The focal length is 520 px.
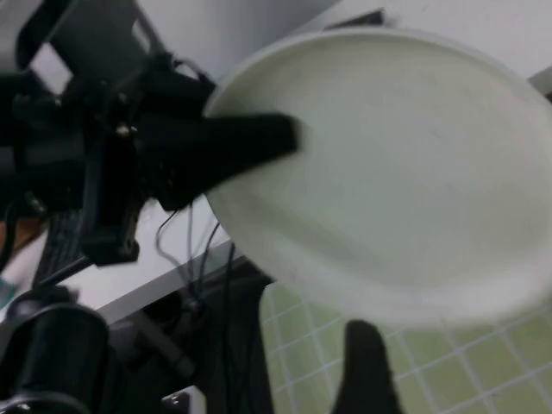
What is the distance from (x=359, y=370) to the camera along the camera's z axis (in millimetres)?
94

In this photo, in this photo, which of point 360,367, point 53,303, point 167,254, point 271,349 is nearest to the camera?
point 360,367

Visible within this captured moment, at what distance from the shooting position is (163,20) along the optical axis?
0.827m

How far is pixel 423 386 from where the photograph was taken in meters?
0.450

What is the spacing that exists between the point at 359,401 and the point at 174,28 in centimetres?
84.1

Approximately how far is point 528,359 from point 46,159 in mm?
386

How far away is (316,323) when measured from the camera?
0.548 m

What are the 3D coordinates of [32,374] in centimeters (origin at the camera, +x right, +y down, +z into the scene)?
(-16.1, 10.4, 35.3)

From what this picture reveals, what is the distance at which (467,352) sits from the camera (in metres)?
0.452

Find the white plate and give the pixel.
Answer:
(388, 172)

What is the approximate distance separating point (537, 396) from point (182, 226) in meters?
0.431

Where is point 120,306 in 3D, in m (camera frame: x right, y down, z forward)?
(-0.184, 0.105, 0.631)

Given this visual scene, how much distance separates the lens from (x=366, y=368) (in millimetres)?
94

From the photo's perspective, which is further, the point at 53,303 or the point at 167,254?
the point at 167,254

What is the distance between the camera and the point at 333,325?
53.6cm

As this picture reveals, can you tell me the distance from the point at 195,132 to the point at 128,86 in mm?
35

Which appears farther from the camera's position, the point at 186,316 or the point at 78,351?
the point at 186,316

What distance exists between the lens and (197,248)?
0.610 m
